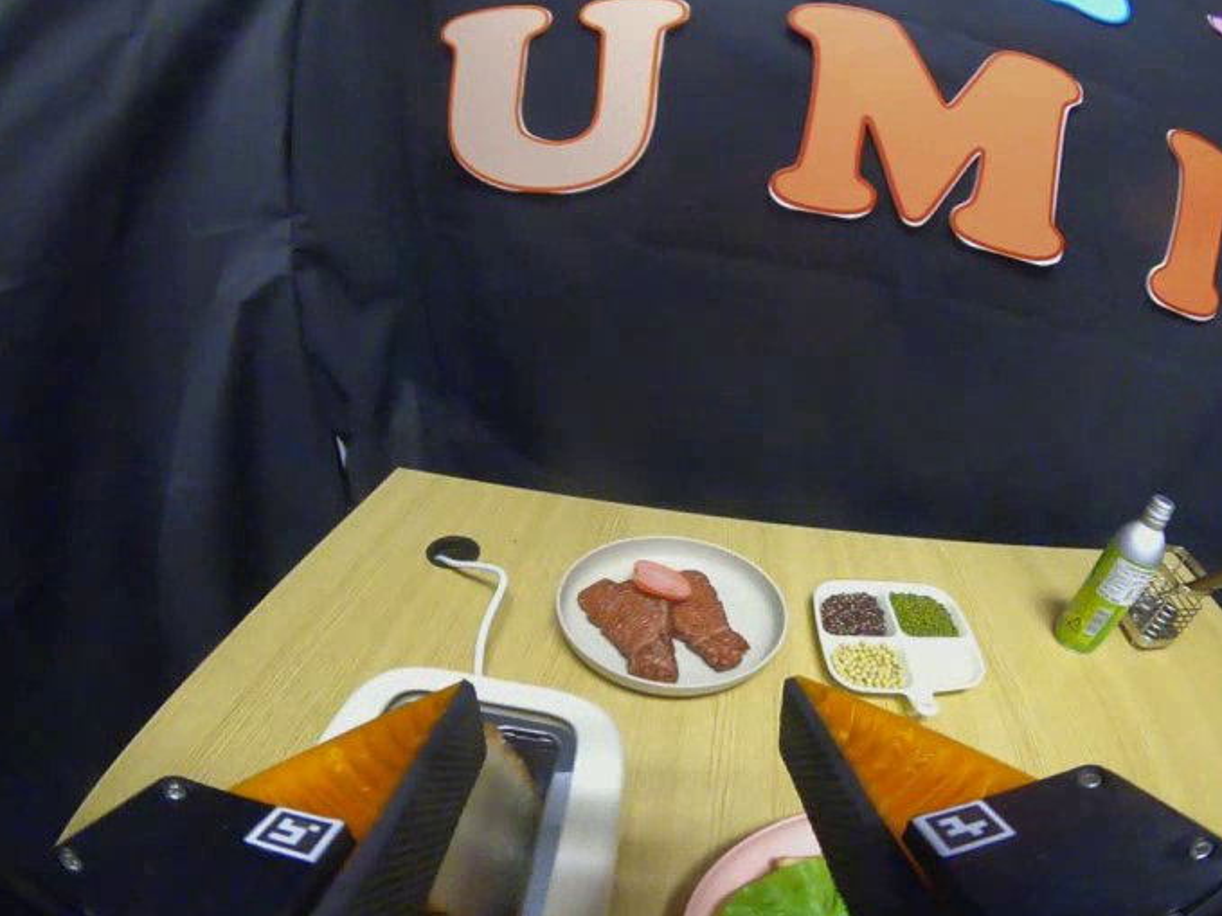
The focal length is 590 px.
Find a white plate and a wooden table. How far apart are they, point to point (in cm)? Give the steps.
White plate: at (594, 643), depth ≈ 44.6 cm
Wooden table: at (1087, 715), depth ≈ 36.0 cm
Difference in the image plane ≈ 45.2 cm
Depth difference = 44.6 - 36.0 = 8.6 cm
Total distance = sqrt(difference in the image plane^2 + depth difference^2) = sqrt(45.2^2 + 8.6^2) = 46.0 cm
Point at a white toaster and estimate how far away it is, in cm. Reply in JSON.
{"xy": [585, 832], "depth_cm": 15.9}
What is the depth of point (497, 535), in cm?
58.6
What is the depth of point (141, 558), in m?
0.584
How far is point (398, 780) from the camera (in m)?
0.091
